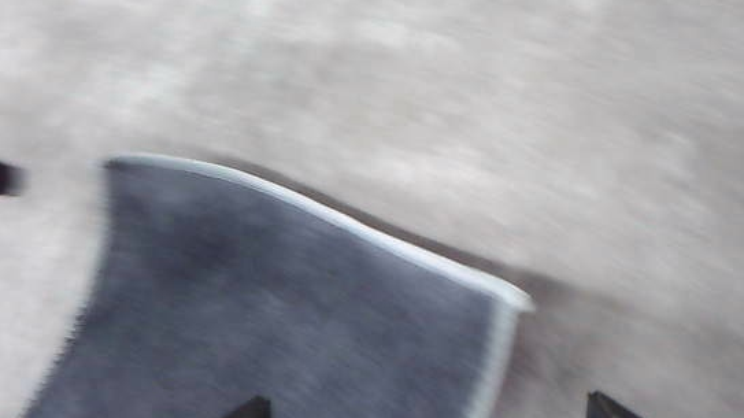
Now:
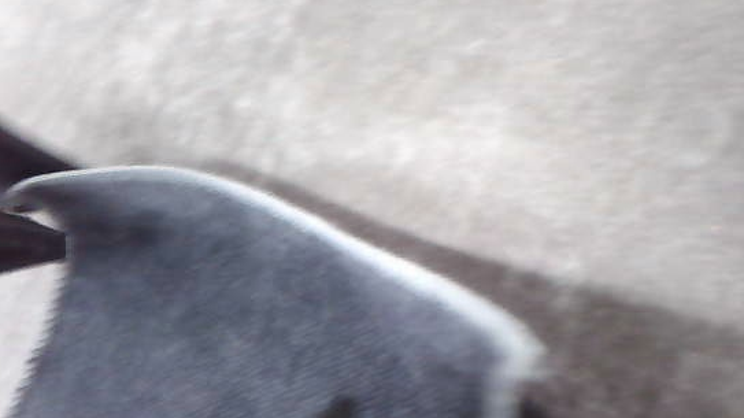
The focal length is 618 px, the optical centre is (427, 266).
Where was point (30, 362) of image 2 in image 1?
[76, 319]
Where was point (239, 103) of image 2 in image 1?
[268, 128]
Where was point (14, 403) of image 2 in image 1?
[58, 353]
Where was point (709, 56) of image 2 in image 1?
[598, 133]
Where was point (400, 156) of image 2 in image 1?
[401, 178]
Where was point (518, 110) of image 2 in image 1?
[483, 154]
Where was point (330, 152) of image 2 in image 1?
[347, 171]
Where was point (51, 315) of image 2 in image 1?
[94, 282]
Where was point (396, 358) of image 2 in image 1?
[406, 312]
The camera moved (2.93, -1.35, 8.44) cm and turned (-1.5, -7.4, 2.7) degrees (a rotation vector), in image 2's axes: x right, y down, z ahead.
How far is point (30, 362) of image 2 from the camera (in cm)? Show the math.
Same point in image 1: (76, 319)
Lens distortion: small
Corrected for the turn = (76, 319) rotated by (1.5, 7.4, -2.7) degrees = (178, 314)
Disparity in x = 178 - 30 = 148 px
Pixels from centre = 178 - 427 = -249 px
Depth = (focal length * move right - pixels from centre * move ahead) / disparity = (618 * 2.93 - (-249) * 8.44) / 148 = (1810.74 - (-2101.56)) / 148 = 3912.3 / 148 = 26.4 cm
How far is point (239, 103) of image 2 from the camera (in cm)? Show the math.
Same point in image 1: (268, 128)
Lens distortion: small
Corrected for the turn = (268, 128) rotated by (1.5, 7.4, -2.7) degrees = (344, 120)
Disparity in x = 344 - 239 = 105 px
Pixels from centre = 344 - 427 = -83 px
Depth = (focal length * move right - pixels from centre * move ahead) / disparity = (618 * 2.93 - (-83) * 8.44) / 105 = (1810.74 - (-700.52)) / 105 = 2511.26 / 105 = 23.9 cm
